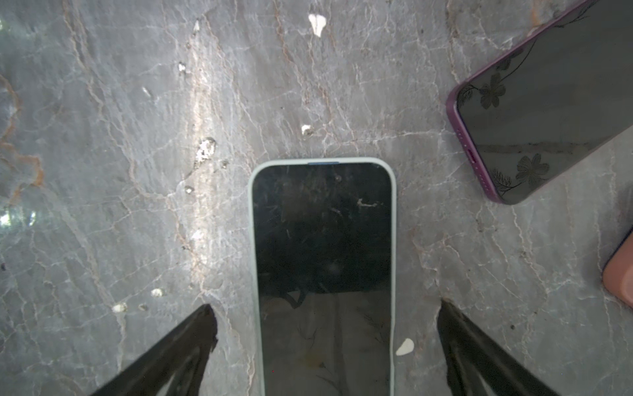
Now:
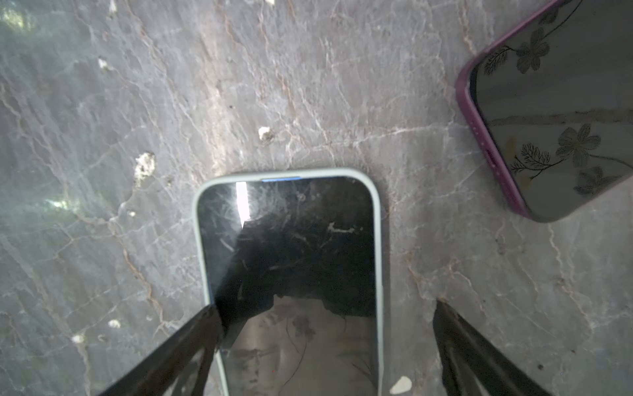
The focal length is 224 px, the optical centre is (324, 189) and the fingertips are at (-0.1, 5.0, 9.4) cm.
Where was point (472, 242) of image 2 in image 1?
[459, 221]
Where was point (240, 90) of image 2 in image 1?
[290, 96]
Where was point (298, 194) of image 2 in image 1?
[336, 175]
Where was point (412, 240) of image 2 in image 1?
[415, 219]
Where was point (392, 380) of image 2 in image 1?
[398, 342]
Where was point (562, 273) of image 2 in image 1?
[524, 247]
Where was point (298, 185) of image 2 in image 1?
[336, 169]
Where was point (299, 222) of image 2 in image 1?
[335, 198]
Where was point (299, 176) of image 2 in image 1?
[338, 161]
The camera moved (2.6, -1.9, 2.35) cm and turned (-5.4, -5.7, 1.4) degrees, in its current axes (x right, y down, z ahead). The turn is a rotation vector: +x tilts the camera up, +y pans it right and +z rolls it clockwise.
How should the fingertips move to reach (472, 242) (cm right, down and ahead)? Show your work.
In image 1: (459, 221)
Lens distortion: small
With the camera's turn undone = (459, 221) rotated by (5.4, 5.7, -1.4) degrees = (491, 197)
Disparity in y = 197 − 242 = -45 px
Pixels from centre = 197 − 189 = 8 px
Depth = (focal length × move down − pixels from centre × move ahead) / disparity = (224 × (-1.9) − 8 × 2.35) / (-45) = (-425.6 − 18.8) / (-45) = -444.4 / (-45) = 9.9 cm
Right of the camera = (x − centre x) × depth / focal length = (472 − 324) × 9.9 / 224 = 6.5 cm
Down from the camera = (y − centre y) × depth / focal length = (242 − 189) × 9.9 / 224 = 2.3 cm
Offset = (right, down, depth) − fingertips = (6.5, 2.3, 9.9) − (-0.1, 5.0, 9.4) = (6.6, -2.7, 0.5) cm
If I closed now, would that point be between the fingertips? no
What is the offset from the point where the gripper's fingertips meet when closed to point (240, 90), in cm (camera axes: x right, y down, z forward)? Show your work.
In image 1: (290, 96)
Lens distortion: small
With the camera's turn undone = (290, 96) rotated by (5.4, 5.7, -1.4) degrees = (309, 72)
Disparity in x = 309 − 240 = 69 px
Pixels from centre = 309 − 324 = -15 px
Depth = (focal length × move right − pixels from centre × move ahead) / disparity = (224 × 2.6 − (-15) × 2.35) / 69 = (582.4 − (-35.25)) / 69 = 617.65 / 69 = 9.0 cm
Right of the camera ≈ -3.4 cm
Down from the camera ≈ -3.7 cm
Offset = (right, down, depth) − fingertips = (-3.4, -3.7, 9.0) − (-0.1, 5.0, 9.4) = (-3.3, -8.7, -0.4) cm
If I closed now, would that point be between the fingertips? no
